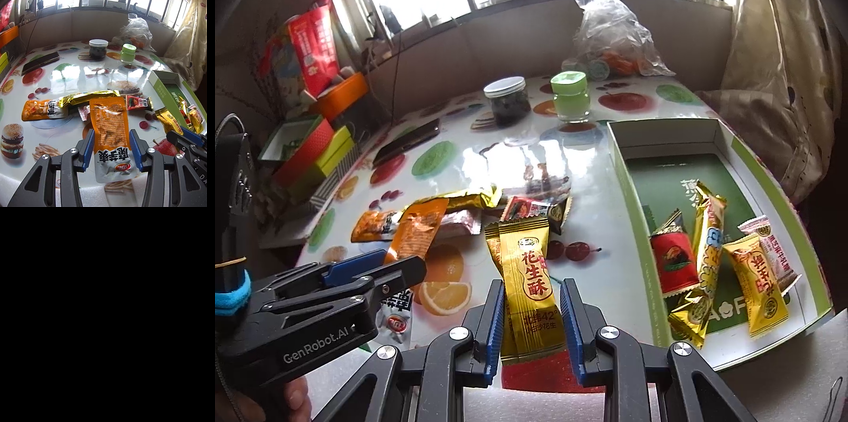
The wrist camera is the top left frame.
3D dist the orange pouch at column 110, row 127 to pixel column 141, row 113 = 4.3 inches
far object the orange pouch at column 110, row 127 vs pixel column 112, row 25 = pixel column 112, row 25
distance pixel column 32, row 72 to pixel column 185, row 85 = 21.8 inches
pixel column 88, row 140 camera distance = 3.7 inches
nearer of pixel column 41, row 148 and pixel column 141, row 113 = pixel column 41, row 148
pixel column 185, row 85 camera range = 10.3 inches
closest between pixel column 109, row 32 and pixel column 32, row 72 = pixel column 32, row 72
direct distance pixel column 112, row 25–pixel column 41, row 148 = 25.7 inches
